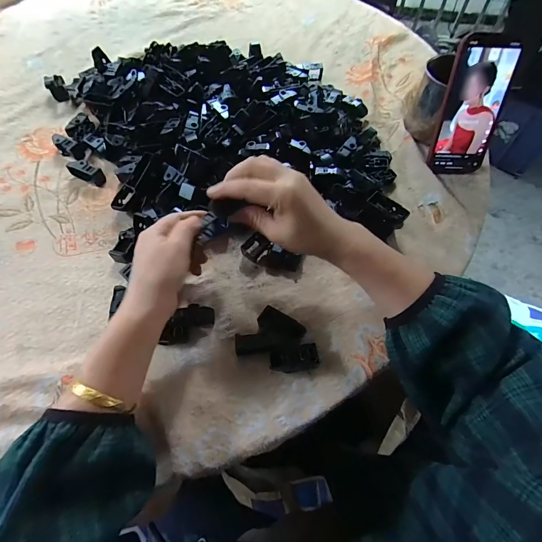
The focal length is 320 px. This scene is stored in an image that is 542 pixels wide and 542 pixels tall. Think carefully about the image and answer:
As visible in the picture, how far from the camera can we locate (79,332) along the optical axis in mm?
339

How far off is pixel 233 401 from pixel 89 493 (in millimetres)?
126

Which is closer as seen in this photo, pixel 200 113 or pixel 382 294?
pixel 382 294

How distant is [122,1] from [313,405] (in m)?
0.97

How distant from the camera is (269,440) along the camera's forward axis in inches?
11.31

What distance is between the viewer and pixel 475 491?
237 mm

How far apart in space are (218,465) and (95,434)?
0.11 metres

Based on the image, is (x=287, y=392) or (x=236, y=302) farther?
(x=236, y=302)

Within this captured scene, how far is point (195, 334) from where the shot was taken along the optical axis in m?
0.33

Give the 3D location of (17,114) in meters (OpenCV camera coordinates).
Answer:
(-0.423, -0.261, 0.527)

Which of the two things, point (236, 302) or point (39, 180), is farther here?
point (39, 180)

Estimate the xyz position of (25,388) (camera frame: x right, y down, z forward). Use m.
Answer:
(-0.236, 0.113, 0.304)

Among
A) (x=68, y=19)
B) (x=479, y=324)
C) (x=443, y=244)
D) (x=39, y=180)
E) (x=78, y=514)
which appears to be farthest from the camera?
(x=68, y=19)

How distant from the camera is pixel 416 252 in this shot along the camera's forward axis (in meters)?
0.39

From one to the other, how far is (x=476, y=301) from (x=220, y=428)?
259 mm

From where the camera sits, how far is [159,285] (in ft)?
0.87

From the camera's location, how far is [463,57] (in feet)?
1.29

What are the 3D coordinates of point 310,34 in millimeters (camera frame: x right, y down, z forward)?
(85, -507, 677)

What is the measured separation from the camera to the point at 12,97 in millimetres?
554

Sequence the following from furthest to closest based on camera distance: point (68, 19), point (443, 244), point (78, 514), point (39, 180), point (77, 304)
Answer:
point (68, 19), point (39, 180), point (443, 244), point (77, 304), point (78, 514)

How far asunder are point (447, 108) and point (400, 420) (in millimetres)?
464

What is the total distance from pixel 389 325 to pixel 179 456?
0.753 ft

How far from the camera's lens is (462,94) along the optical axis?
1.355 ft
